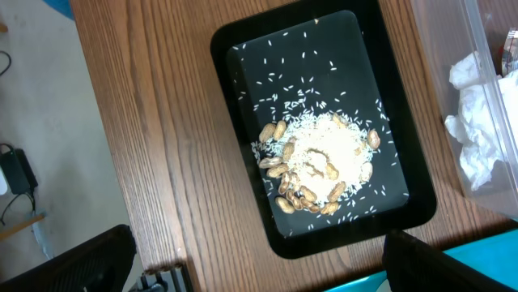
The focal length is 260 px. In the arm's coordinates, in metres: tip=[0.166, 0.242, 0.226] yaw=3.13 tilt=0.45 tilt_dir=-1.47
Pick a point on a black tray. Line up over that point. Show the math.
Black tray: pixel (348, 39)
Where the gripper would land: (268, 172)
Error right in the picture ≈ 0.094 m
Error up in the picture ≈ 0.162 m
Picture right, in the arm's axes = (cos(yaw), sin(yaw)) = (cos(3.13), sin(3.13)) = (-1.000, 0.012)
Picture up, in the arm's axes = (-sin(yaw), cos(yaw)) = (-0.012, -1.000)
Move = error right * picture right + error up * picture up = 0.094 * (-1.000, 0.012) + 0.162 * (-0.012, -1.000) = (-0.096, -0.161) m
New position = tip + move = (0.166, 0.242) + (-0.096, -0.161) = (0.070, 0.081) m
Length of the move = sqrt((-0.096)^2 + (-0.161)^2) = 0.187 m
Lined up before moving (within 0.02 m)? 0.187 >= 0.02, so no
